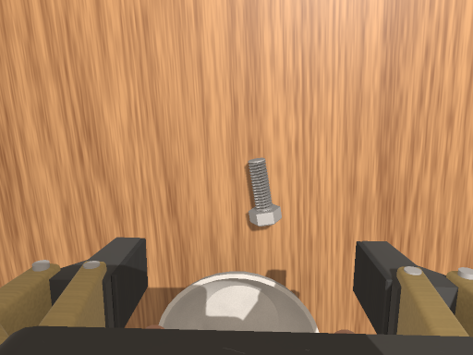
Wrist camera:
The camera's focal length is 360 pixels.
Query: How far across, left or right, is point 93,111 from the jaws? Round it.
Result: left 11 cm
Query: Which way and how far, on each of its three axes, should the hand travel to reach the bolt? Round it.
Result: right 1 cm, then up 0 cm, then forward 10 cm
Query: What advance is still needed to bring the fingertips level with the bowl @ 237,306? Round it.
Result: 12 cm
Query: How far would my fingertips travel in a straight line to get to point 155,306? Round it.
Result: 17 cm
